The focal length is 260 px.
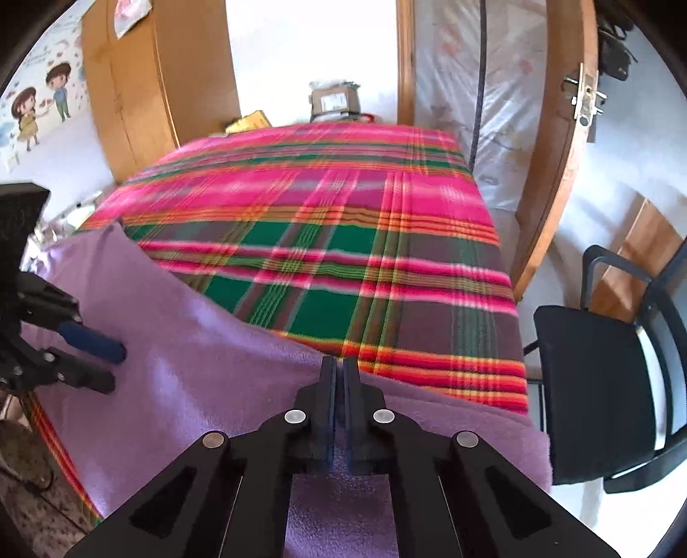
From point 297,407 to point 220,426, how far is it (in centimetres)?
4.9

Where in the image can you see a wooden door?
(554, 172)

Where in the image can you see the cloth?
[193, 365]

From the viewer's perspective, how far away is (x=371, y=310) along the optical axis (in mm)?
162

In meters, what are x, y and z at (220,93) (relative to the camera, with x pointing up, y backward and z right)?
(1.132, -1.043, -0.691)

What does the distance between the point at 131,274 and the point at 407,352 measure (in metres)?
0.24

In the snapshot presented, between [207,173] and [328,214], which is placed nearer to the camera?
[328,214]

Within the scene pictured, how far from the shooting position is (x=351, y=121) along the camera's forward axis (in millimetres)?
1029

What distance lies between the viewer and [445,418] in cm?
10.2

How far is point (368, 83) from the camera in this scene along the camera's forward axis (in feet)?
3.29

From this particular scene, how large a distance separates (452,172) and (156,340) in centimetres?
36.2

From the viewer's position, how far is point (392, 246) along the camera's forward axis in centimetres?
20.0

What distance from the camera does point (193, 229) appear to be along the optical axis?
0.25 metres

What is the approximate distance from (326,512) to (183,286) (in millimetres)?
168

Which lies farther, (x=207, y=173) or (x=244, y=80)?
(x=244, y=80)

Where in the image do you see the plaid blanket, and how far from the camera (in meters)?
(344, 215), 0.234 meters

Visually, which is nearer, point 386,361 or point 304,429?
point 304,429

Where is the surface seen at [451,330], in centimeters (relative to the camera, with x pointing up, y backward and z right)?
(-2.1, -14.7, 6.5)

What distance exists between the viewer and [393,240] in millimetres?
206

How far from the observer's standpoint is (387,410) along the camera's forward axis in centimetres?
8.1
